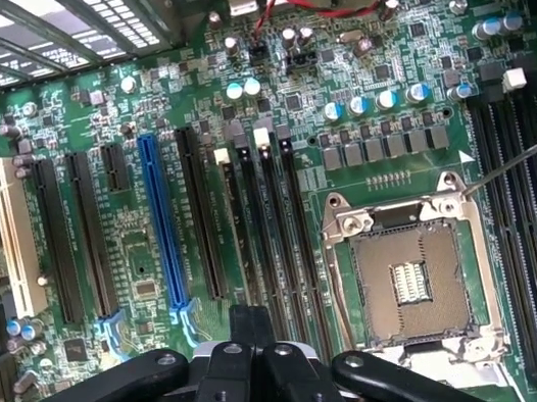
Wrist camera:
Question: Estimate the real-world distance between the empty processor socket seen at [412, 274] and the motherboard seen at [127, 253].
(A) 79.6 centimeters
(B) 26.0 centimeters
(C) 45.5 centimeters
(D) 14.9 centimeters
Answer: (D)

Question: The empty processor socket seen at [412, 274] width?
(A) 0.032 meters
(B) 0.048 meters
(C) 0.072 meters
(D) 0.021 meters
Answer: (B)

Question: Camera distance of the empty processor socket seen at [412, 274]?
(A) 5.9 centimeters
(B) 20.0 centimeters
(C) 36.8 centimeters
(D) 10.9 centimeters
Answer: (B)

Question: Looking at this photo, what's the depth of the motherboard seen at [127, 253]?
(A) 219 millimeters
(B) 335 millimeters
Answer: (A)

